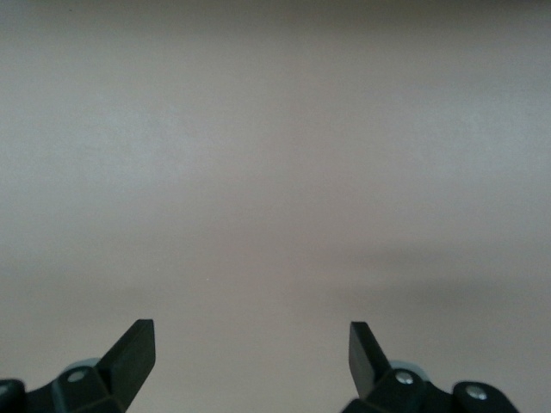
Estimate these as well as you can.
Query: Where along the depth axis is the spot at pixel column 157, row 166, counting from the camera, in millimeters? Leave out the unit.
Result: 541
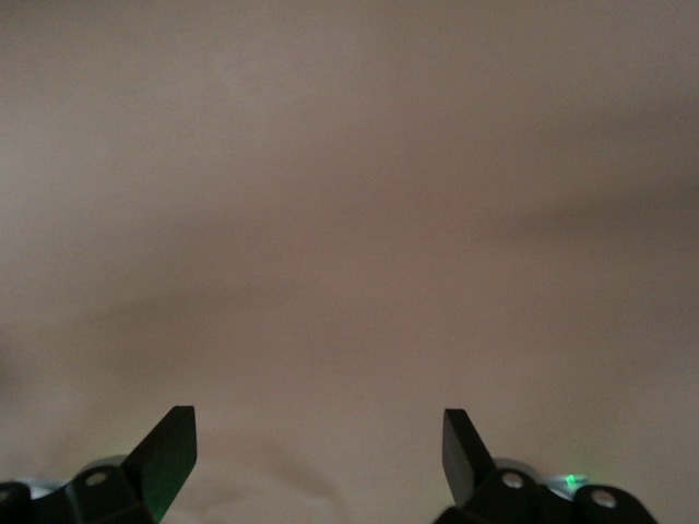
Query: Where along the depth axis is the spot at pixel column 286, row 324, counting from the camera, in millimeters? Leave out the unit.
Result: 626
